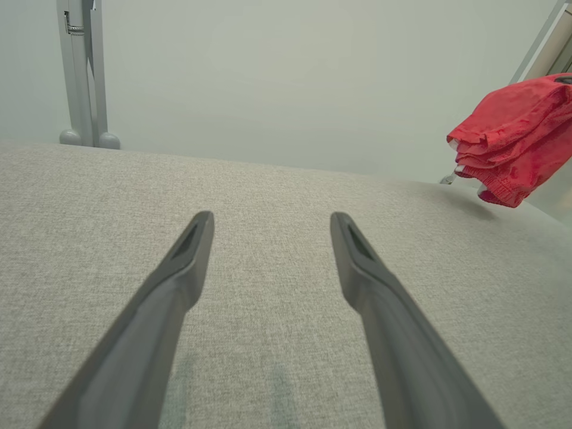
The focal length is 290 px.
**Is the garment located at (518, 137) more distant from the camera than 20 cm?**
yes

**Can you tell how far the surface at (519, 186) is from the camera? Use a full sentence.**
As far as I can tell, the surface at (519, 186) is 35.0 cm from the camera.

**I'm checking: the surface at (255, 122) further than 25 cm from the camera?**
yes

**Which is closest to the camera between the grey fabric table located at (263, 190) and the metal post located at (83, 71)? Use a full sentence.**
Between the grey fabric table located at (263, 190) and the metal post located at (83, 71), the lens is nearest to the grey fabric table.

